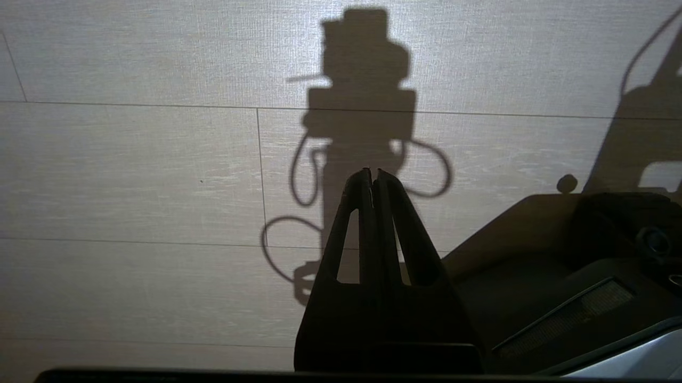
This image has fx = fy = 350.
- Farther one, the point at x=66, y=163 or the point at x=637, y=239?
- Between the point at x=66, y=163 and the point at x=637, y=239, the greater distance from the camera belongs to the point at x=66, y=163.
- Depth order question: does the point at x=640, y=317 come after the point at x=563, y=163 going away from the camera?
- No
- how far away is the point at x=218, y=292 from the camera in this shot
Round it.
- Relative to the camera, the point at x=218, y=292 sits at a depth of 53 cm.
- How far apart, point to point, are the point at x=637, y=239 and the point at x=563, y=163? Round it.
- The straight-line distance between the point at x=637, y=239 and the point at x=563, y=163 is 16 cm.
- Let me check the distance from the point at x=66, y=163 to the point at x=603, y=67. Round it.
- The vector from the point at x=66, y=163 to the point at x=603, y=67 has a length of 68 cm.
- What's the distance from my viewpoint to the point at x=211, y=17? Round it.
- The point at x=211, y=17 sits 38 cm from the camera.
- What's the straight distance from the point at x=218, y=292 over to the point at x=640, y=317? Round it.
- Straight-line distance, the point at x=218, y=292 to the point at x=640, y=317: 50 cm.
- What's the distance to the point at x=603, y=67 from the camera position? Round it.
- The distance between the lens and the point at x=603, y=67 is 39 cm.
